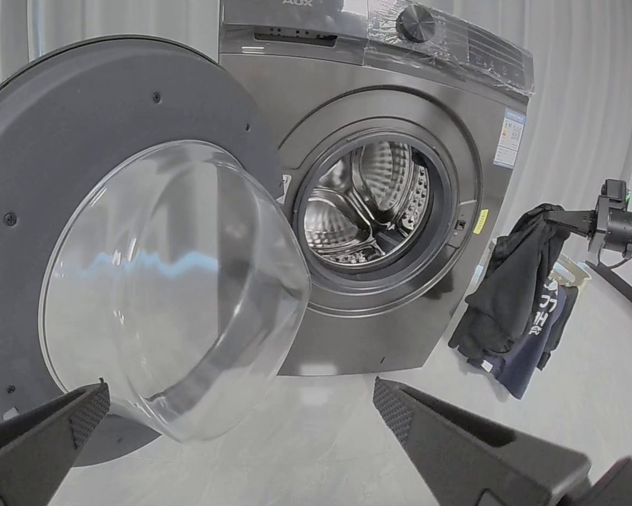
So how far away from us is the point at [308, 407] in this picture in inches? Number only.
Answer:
25.8
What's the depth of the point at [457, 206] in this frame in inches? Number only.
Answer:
22.1
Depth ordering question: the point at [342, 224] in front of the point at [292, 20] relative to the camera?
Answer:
no
